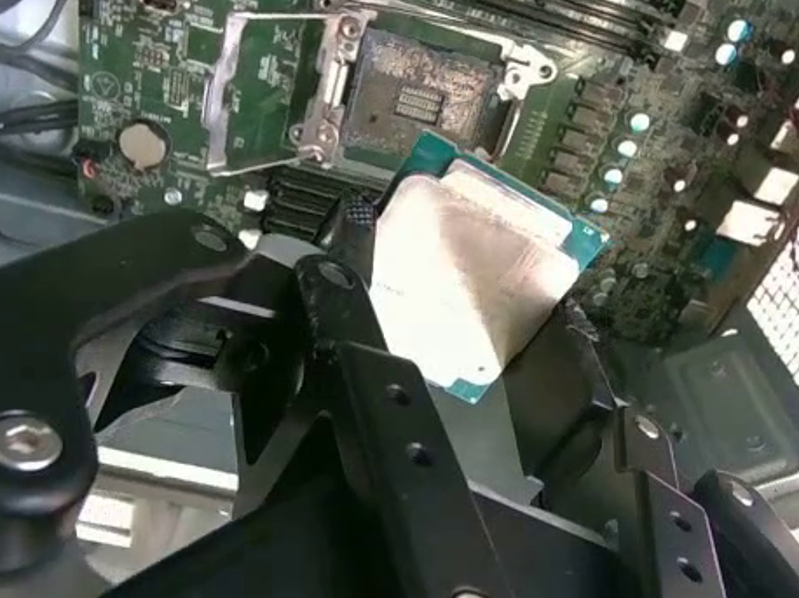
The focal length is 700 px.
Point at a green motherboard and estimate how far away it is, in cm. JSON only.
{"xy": [274, 49], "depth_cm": 28.6}
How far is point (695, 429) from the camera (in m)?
0.283
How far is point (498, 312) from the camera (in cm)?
14.8
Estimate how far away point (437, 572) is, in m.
0.064
